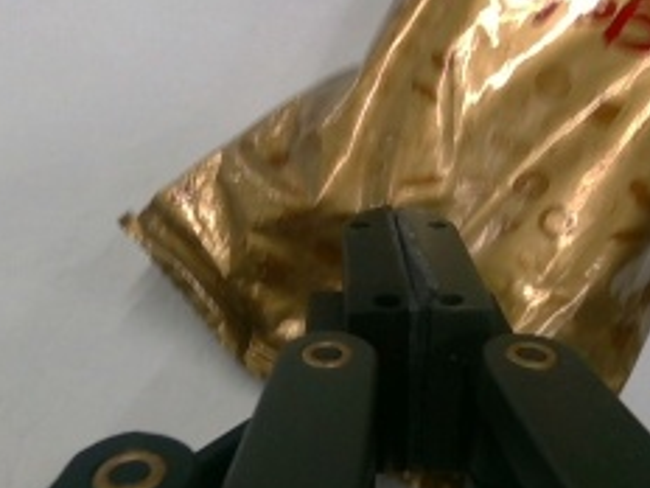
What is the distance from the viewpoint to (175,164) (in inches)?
5.29

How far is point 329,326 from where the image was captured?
0.288ft

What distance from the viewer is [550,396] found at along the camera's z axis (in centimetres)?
6.5

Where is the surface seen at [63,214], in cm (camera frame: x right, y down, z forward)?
(-5.3, -0.6, 12.7)

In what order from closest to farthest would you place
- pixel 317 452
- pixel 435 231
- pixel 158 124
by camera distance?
pixel 317 452 < pixel 435 231 < pixel 158 124

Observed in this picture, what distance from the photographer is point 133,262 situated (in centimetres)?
12.3

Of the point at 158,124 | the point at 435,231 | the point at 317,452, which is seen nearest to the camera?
the point at 317,452

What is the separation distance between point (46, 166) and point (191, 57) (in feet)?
0.140

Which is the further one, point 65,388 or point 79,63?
point 79,63

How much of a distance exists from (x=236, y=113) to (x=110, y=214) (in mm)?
36

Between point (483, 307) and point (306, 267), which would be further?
point (306, 267)

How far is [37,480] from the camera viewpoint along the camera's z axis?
103 millimetres

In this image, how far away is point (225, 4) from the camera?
0.518ft

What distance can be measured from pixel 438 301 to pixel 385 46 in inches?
2.18

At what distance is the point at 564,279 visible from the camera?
0.098 metres

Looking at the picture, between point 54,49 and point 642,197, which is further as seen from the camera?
point 54,49

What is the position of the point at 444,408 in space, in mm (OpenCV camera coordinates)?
(16, 22, 79)

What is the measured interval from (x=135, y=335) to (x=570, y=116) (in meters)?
0.088

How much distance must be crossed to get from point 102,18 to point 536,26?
10.4 cm

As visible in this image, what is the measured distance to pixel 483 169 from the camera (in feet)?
0.346

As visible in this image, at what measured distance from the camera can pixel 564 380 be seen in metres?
0.068

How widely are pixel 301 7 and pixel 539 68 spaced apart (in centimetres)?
7.4

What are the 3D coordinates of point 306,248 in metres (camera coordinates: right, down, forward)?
(-0.003, 0.001, 0.105)
